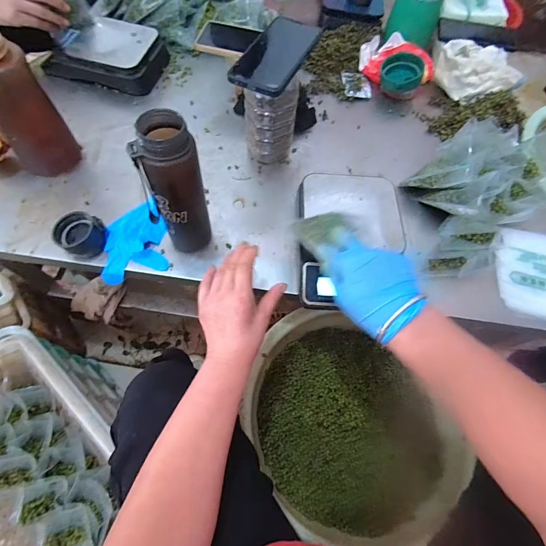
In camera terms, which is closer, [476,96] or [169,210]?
[169,210]

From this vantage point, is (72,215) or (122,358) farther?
(122,358)

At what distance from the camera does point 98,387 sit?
0.694 m

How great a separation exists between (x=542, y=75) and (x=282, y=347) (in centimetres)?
179.1

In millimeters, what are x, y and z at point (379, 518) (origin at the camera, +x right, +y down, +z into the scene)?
(164, 376, 488)

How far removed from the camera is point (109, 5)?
73.0 cm

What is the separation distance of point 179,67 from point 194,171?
0.472 metres

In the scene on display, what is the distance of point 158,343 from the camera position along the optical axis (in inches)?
34.25

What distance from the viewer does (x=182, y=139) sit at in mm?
340

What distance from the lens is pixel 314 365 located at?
0.576m

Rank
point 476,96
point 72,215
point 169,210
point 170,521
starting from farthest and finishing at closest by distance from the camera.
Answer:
point 476,96 > point 72,215 > point 169,210 > point 170,521

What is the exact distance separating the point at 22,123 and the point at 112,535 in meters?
0.535

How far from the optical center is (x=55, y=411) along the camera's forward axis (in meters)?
0.531

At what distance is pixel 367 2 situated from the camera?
2.429 ft

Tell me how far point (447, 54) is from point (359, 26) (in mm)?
213

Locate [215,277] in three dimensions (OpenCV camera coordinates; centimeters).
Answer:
(-7.1, 0.5, 39.4)

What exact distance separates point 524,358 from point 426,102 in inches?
24.92

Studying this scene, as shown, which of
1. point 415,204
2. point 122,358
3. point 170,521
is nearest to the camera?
point 170,521

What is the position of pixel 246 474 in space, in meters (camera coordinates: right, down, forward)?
(-0.036, 0.271, 0.428)

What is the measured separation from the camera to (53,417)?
521 millimetres

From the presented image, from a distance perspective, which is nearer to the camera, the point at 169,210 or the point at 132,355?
the point at 169,210

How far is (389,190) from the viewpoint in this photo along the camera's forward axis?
19.53 inches

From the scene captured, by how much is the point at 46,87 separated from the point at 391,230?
0.706 meters
